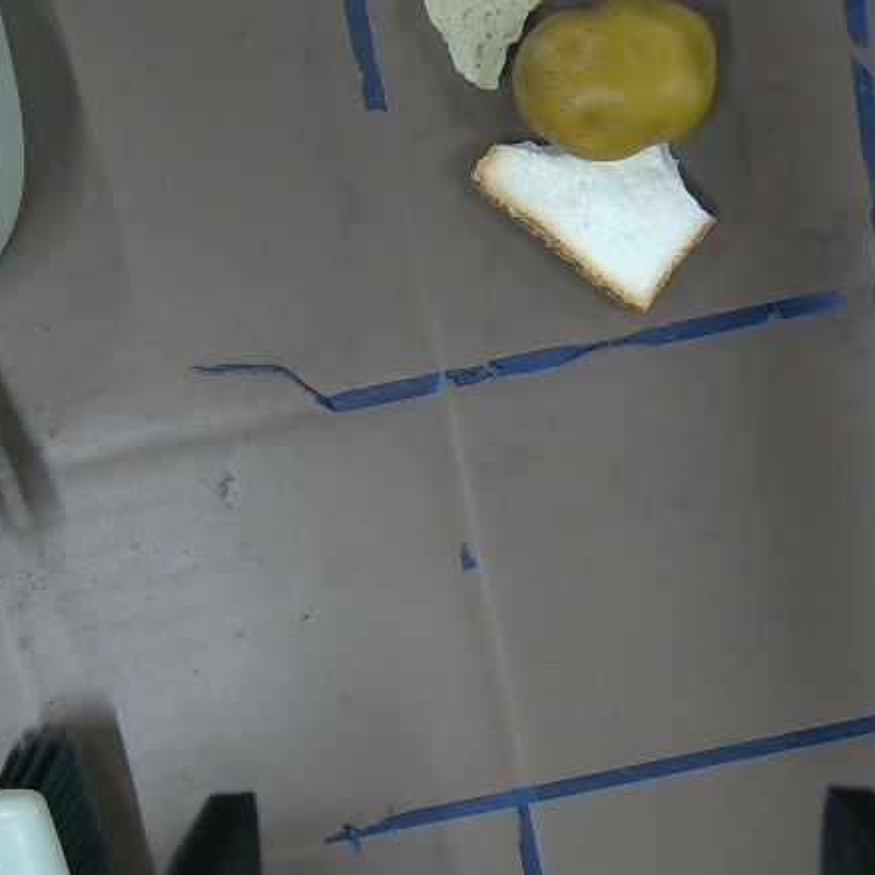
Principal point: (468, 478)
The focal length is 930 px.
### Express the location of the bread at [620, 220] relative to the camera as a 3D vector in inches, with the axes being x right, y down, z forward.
2.9, -4.9, 17.7

